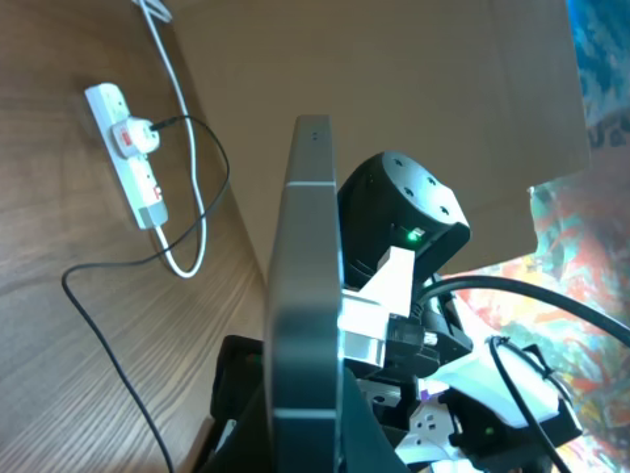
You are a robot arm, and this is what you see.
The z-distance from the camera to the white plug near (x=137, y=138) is 55.8 centimetres.
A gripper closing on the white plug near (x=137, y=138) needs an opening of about 4.4 centimetres.
